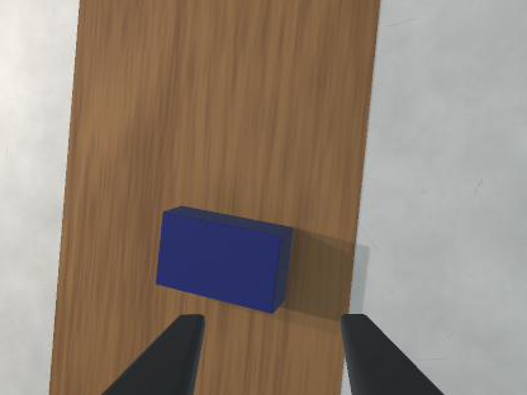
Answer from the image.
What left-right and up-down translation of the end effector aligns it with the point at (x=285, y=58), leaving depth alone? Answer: Right by 0.9 centimetres, up by 2.1 centimetres.
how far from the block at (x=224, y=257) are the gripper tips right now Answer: 23.6 centimetres.
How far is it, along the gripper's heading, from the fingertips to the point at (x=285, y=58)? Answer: 26.7 centimetres.
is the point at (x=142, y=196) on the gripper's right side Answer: No.
